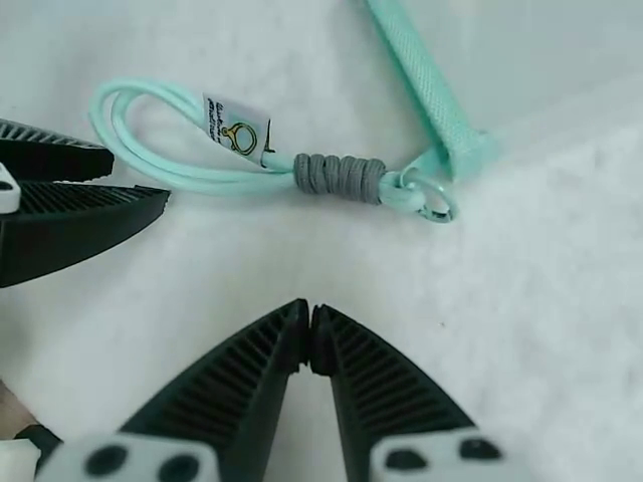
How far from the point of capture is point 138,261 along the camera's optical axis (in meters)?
0.19

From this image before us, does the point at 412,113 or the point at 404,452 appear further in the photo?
the point at 412,113

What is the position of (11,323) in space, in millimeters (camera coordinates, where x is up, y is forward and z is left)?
(-37, 202, 143)

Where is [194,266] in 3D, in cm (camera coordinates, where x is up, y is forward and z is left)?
(-1.0, 18.4, 5.6)

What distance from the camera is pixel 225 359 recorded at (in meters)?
0.10

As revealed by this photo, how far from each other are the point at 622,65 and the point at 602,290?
0.08 m

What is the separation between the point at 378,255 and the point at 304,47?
100mm

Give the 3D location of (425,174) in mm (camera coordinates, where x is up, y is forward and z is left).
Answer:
(23, 157, -32)

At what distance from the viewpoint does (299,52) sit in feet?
0.65

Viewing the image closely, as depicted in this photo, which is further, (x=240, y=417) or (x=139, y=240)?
(x=139, y=240)

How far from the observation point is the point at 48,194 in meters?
0.14

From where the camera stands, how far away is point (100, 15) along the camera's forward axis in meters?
0.24

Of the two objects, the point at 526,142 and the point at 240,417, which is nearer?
the point at 240,417

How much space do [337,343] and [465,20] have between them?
5.58 inches

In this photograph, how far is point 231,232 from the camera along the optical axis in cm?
18.4

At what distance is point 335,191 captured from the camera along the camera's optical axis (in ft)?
0.54

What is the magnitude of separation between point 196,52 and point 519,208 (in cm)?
16.0

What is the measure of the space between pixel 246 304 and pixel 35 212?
7.6cm

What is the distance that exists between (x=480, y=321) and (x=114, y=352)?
143mm

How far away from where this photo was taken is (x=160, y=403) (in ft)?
0.29

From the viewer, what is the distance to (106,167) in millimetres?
192
